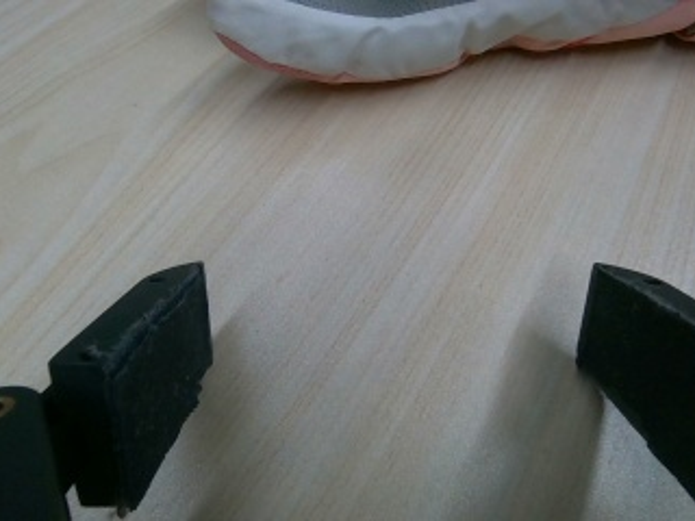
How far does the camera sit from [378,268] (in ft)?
0.373

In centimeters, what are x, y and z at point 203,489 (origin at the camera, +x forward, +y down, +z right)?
(9.2, 4.5, -2.8)

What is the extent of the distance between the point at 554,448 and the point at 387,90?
10.5 cm

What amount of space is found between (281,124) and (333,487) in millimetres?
95

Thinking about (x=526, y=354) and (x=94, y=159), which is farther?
(x=94, y=159)

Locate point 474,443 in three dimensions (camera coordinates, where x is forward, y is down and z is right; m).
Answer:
(0.095, 0.037, 0.026)

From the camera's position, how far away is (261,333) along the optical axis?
0.349 feet

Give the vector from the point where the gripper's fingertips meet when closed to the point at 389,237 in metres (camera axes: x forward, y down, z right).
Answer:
(0.004, -0.013, -0.001)

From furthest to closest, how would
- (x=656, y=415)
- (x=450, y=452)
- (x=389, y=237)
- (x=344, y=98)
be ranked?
1. (x=344, y=98)
2. (x=389, y=237)
3. (x=450, y=452)
4. (x=656, y=415)

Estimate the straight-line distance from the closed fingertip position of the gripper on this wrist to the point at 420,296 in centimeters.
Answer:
0.7

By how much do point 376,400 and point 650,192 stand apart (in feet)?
0.300

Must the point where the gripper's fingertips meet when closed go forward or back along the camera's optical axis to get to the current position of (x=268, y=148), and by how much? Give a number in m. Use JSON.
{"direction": "forward", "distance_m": 0.018}

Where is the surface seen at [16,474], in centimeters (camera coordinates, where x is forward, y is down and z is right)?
(4.8, 2.2, -3.3)

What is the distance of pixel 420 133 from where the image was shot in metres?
0.134

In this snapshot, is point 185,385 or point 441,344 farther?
point 441,344

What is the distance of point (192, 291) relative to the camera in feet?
0.264

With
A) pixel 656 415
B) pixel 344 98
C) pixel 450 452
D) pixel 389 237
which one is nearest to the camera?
pixel 656 415

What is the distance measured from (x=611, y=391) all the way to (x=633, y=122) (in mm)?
87

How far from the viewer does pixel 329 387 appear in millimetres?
101

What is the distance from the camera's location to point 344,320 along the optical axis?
0.353 ft

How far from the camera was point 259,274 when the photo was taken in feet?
0.371

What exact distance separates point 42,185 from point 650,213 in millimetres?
160

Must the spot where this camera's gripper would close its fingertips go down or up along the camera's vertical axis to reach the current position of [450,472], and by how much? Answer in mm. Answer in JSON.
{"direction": "down", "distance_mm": 34}

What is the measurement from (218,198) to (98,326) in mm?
63

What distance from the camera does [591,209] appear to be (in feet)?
0.397

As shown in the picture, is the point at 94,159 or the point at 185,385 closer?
the point at 185,385

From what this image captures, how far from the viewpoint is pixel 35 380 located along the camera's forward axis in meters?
0.102
